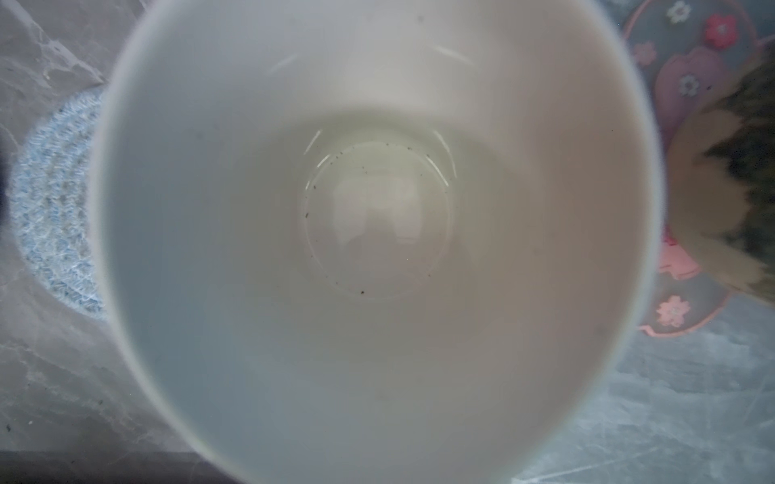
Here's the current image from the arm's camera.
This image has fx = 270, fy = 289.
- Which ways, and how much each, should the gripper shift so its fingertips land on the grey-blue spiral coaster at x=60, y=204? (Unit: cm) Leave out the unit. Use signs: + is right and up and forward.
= [-15.1, +4.1, +6.3]
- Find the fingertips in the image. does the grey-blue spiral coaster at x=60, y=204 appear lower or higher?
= higher
